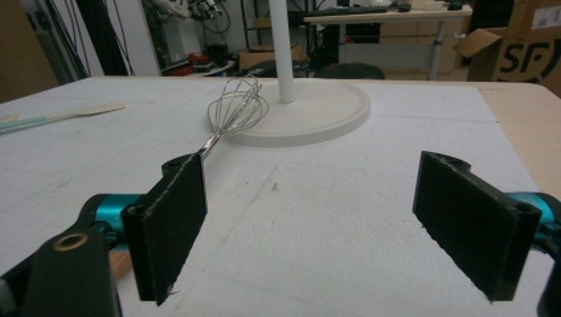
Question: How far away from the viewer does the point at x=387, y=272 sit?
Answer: 16cm.

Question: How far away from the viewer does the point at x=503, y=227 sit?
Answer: 6cm.

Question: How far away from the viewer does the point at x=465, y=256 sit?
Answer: 8cm.

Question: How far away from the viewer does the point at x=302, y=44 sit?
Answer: 311cm.

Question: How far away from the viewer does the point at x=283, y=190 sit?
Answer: 23cm.

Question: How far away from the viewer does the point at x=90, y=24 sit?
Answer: 130cm.

